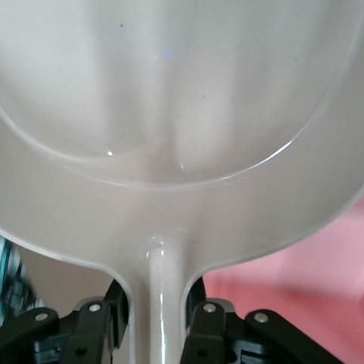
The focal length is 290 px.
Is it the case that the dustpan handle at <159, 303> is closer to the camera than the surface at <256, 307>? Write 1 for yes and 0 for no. 1
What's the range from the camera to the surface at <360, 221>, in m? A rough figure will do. 0.36 metres
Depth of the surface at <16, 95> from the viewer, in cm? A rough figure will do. 16 centimetres
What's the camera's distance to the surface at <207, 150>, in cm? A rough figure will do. 17 centimetres
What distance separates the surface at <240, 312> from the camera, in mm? 418 millimetres
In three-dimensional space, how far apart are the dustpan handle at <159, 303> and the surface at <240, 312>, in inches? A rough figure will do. 13 inches
